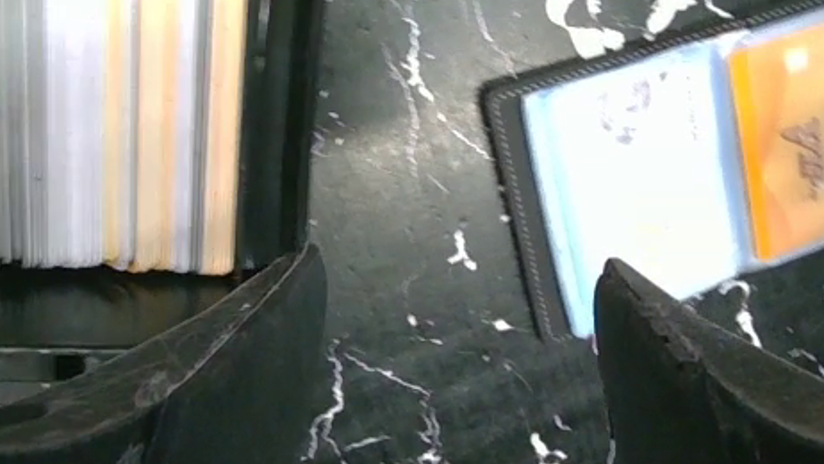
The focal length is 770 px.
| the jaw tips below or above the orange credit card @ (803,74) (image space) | below |
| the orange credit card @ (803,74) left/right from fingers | right 13 centimeters |
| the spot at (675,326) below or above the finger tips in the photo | below |
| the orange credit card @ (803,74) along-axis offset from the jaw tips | 12 centimeters |
